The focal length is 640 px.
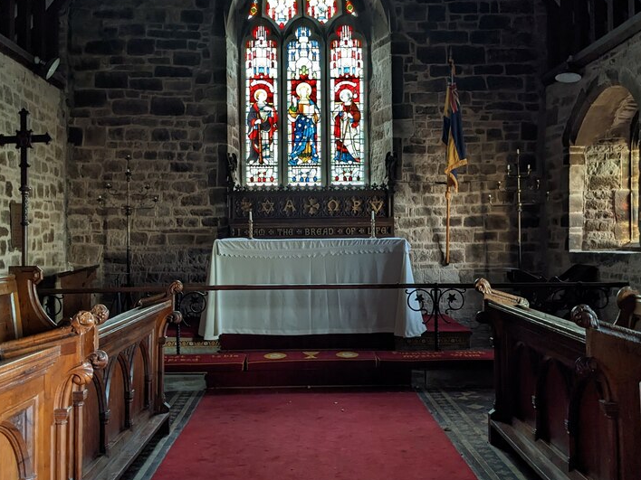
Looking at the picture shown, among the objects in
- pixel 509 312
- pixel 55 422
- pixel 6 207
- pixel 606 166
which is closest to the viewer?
pixel 55 422

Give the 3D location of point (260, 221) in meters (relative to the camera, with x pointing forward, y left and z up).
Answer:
(8.09, 0.77, 0.23)

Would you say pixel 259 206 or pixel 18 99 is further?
pixel 259 206

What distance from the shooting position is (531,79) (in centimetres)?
854

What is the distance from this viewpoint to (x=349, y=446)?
3.86 metres

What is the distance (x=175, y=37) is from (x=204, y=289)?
4.20 metres

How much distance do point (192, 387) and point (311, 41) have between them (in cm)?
562

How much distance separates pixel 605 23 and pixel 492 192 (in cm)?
239

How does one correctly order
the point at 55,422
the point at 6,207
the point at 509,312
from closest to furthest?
1. the point at 55,422
2. the point at 509,312
3. the point at 6,207

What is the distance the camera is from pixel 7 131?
6.63 m

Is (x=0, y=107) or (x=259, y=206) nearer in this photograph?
(x=0, y=107)

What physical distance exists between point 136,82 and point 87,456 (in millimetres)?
6281

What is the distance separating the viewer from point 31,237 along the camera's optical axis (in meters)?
7.12

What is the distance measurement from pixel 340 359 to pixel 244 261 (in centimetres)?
152

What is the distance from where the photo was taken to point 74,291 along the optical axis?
5677 mm

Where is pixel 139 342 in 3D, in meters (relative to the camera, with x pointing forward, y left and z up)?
(3.92, 1.11, -0.63)

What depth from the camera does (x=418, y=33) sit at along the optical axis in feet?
27.8

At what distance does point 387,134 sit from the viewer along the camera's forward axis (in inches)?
333

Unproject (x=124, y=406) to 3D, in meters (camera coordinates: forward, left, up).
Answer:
(3.58, 1.10, -0.93)

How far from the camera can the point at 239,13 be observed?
888 centimetres

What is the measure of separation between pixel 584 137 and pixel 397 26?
277 centimetres

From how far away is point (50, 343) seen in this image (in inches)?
91.3
